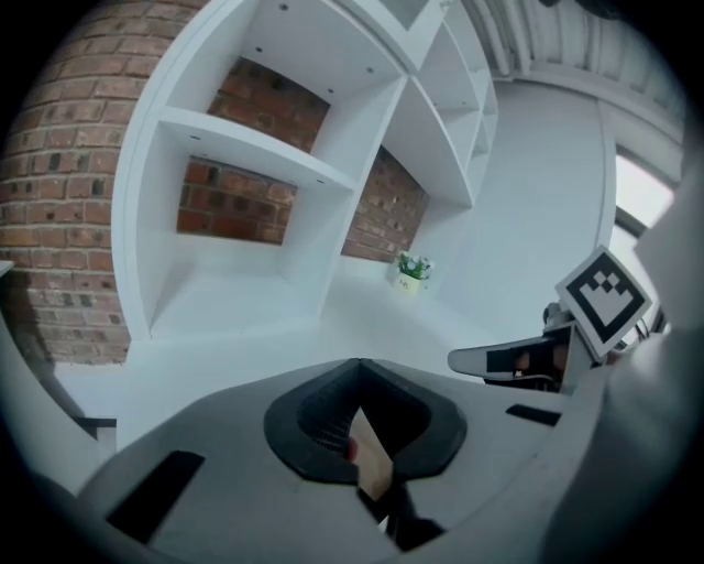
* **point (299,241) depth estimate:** 34.7 centimetres
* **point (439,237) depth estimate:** 79.7 centimetres
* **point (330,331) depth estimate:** 30.0 centimetres
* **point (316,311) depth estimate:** 29.9 centimetres
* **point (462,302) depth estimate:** 73.6 centimetres
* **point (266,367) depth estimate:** 18.0 centimetres
